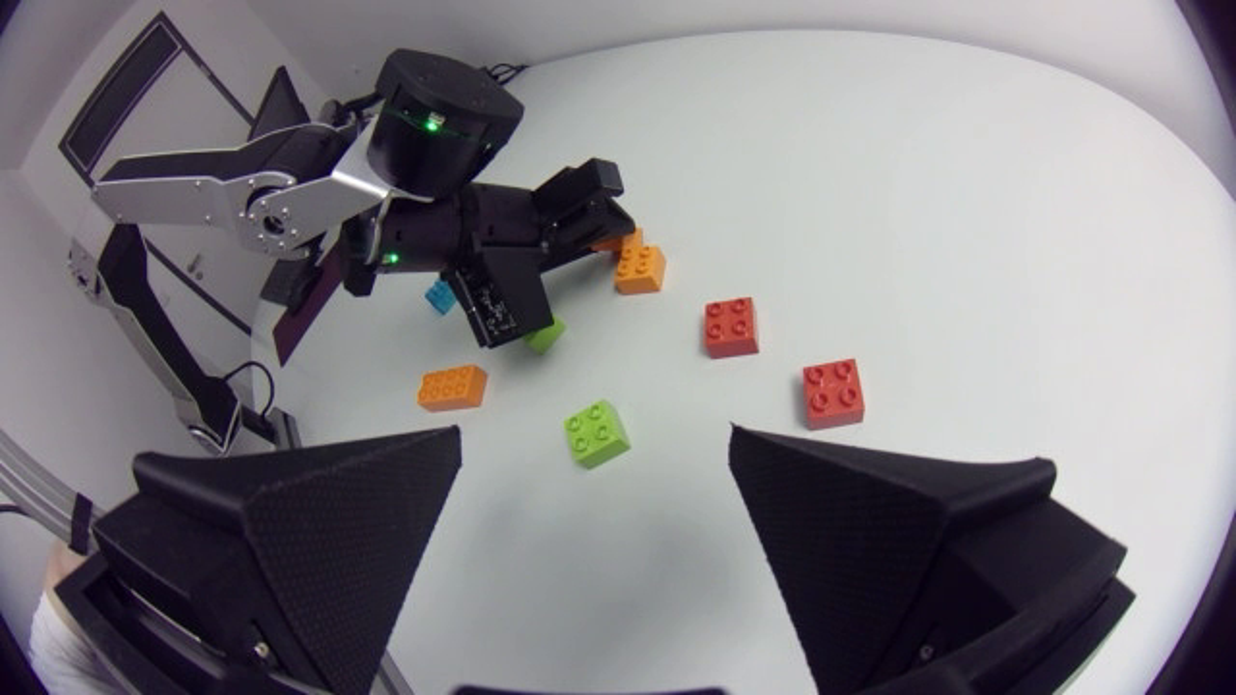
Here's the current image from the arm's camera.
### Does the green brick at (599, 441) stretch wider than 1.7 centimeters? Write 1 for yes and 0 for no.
1

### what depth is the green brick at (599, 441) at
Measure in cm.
25.9

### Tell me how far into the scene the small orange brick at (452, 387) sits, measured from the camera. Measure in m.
0.352

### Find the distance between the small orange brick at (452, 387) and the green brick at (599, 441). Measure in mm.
155

